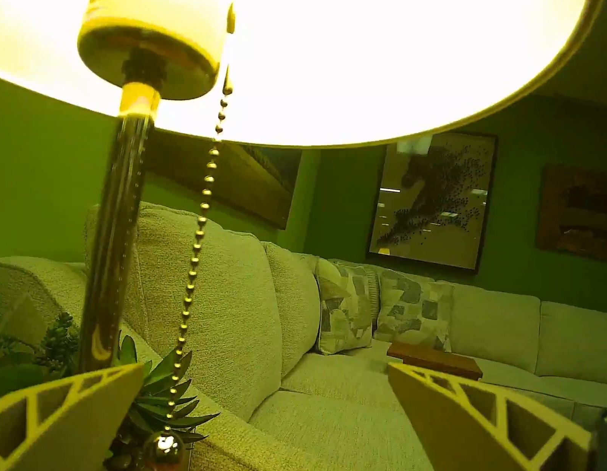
far object the shiny knob at pixel (163, 446) vs the surface at (558, 152):
the surface at (558, 152)
the surface at (410, 442) distance from viewpoint:
85 cm
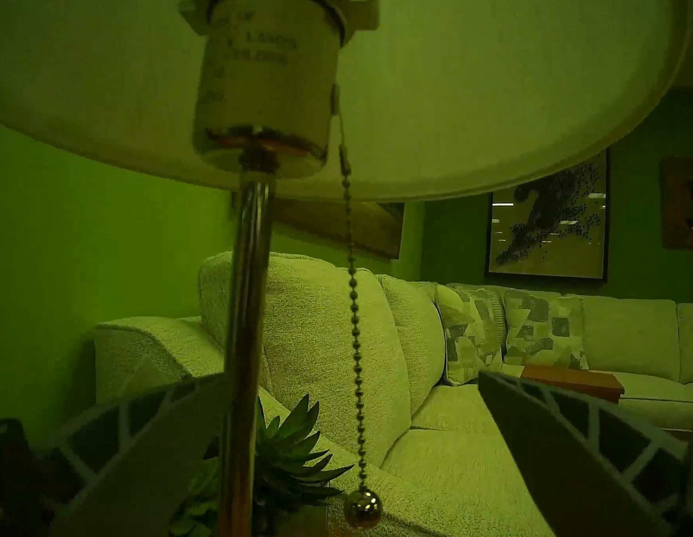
far object the surface at (527, 307) vs the surface at (406, 390):
the surface at (527, 307)
the surface at (311, 387) distance from viewpoint:
64 cm
